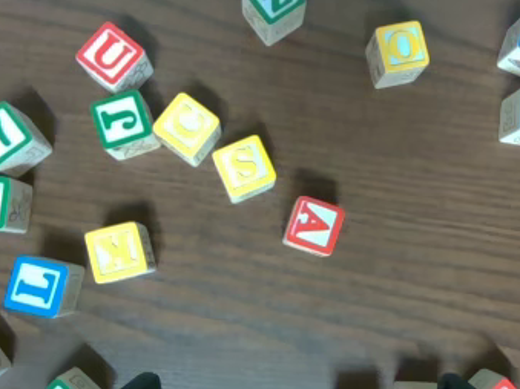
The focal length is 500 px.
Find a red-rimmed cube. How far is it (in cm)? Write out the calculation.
Position in the image: (111, 57)
Edges: (96, 81), (134, 43)
Apparent size = sqrt((134 - 96)**2 + (81 - 43)**2) = 54 px
True size ~ 3.2 cm
Distance = focal length * true size / apparent size = 500 * 3.2 / 54 = 29.6 cm
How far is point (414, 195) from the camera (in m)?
0.334
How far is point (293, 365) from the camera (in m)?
0.318
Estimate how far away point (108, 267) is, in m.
0.285
